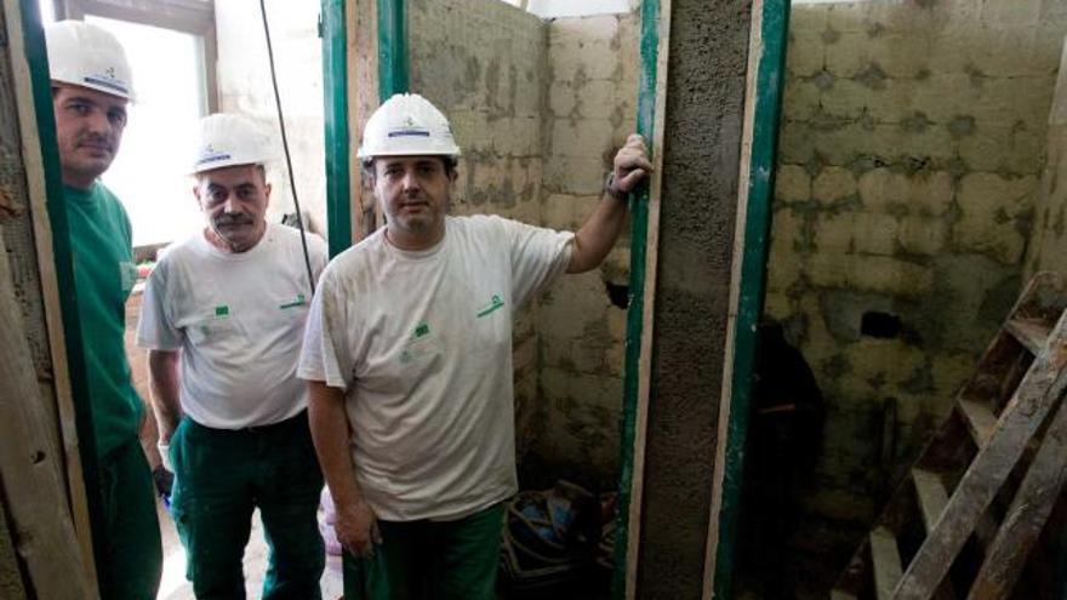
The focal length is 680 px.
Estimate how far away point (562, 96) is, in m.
3.20
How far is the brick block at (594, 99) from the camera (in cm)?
313.1
